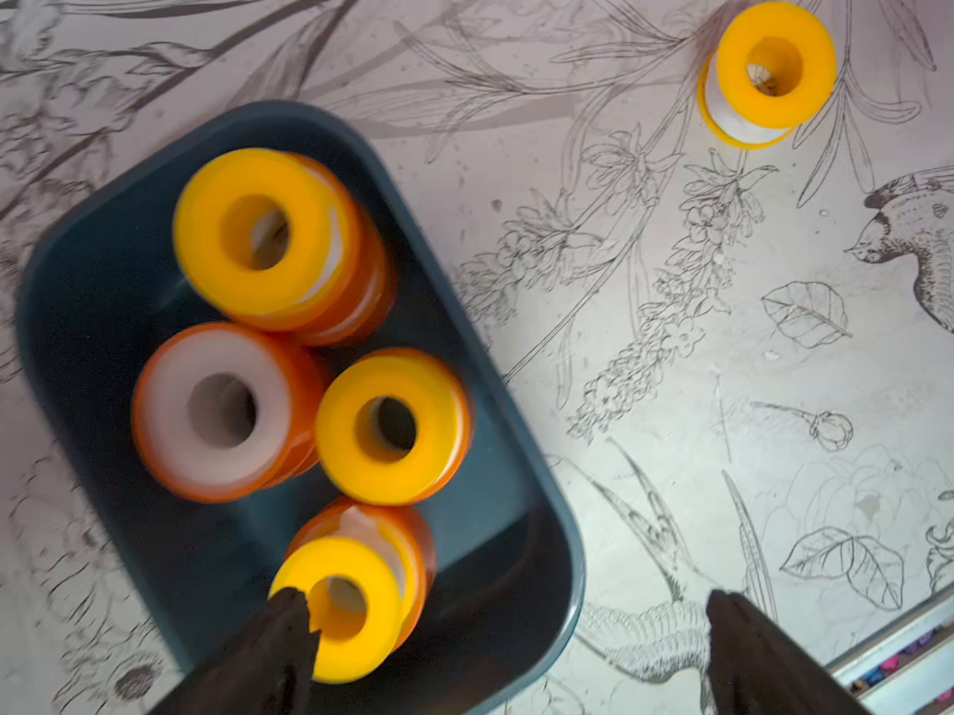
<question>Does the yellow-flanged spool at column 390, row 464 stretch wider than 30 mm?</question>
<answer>Yes.</answer>
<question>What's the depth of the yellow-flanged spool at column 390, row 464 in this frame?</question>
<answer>206 mm.</answer>
